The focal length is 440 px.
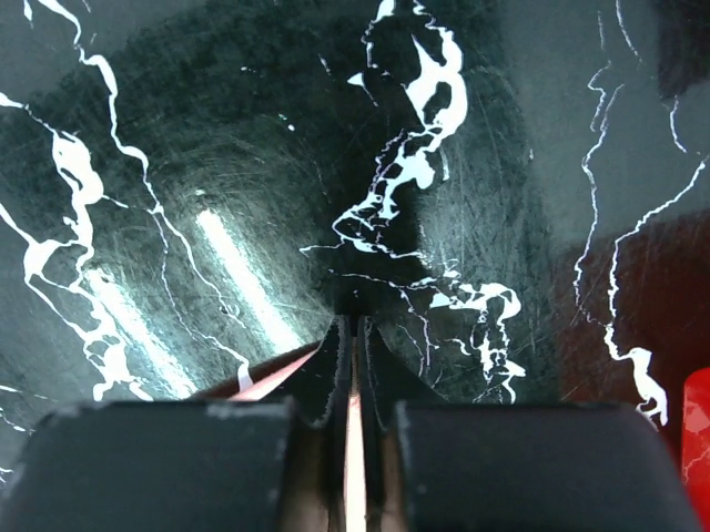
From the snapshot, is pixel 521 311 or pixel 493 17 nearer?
pixel 493 17

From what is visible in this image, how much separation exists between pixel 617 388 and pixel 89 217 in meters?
0.197

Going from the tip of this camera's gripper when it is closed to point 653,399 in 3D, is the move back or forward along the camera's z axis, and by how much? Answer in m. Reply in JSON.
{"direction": "forward", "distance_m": 0.022}

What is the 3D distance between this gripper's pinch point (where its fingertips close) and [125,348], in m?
0.082

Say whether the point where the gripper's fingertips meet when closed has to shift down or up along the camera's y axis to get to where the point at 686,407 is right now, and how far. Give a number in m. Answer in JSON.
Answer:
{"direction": "down", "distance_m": 0.033}

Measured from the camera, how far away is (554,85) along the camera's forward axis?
0.391 feet

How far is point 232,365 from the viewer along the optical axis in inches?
6.24

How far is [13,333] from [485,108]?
173mm

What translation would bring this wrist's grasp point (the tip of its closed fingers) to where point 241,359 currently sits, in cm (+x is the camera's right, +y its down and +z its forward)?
(-4.1, 1.3, 0.8)

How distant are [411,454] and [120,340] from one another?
0.140 meters

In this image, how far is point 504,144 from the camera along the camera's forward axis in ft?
0.413

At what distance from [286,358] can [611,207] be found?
12.0 centimetres

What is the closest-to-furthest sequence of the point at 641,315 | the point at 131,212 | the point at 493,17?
the point at 493,17 → the point at 131,212 → the point at 641,315

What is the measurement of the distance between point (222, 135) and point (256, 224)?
2.8cm

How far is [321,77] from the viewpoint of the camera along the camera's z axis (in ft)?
0.384

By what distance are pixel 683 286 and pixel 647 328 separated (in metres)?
0.019

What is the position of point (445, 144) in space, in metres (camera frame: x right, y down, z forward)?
(0.025, -0.037, 0.126)

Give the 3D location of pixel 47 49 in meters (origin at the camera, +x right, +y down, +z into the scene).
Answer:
(-0.082, -0.058, 0.112)

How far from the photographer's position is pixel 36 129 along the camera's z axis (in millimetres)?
121

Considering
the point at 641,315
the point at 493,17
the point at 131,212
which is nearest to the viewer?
the point at 493,17

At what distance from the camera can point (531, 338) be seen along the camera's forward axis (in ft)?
0.513

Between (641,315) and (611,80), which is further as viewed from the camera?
(641,315)

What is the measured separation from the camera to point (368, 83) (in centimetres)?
11.8

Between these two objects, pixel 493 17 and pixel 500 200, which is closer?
pixel 493 17

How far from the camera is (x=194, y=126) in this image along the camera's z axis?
0.400 ft

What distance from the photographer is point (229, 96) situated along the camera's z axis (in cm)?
11.9

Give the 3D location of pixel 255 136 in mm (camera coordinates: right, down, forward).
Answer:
(-30, -38, 124)
